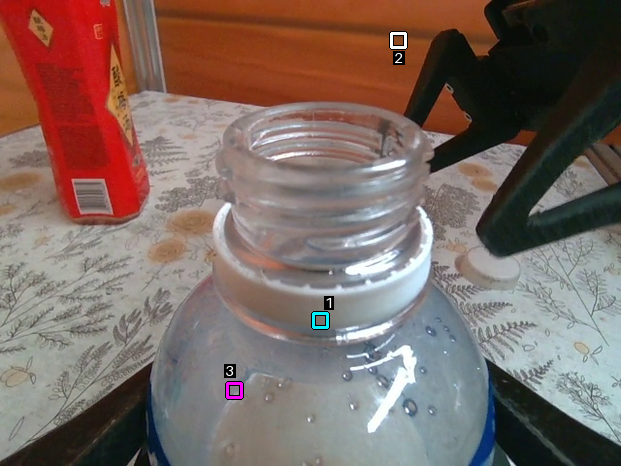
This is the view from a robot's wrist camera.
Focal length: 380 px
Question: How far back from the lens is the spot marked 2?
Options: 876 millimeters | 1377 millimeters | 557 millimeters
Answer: 557 millimeters

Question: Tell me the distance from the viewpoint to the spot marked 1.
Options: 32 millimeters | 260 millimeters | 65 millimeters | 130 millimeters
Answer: 65 millimeters

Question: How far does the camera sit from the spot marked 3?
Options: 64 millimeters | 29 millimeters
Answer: 64 millimeters

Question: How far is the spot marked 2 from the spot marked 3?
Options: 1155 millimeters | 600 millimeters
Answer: 600 millimeters

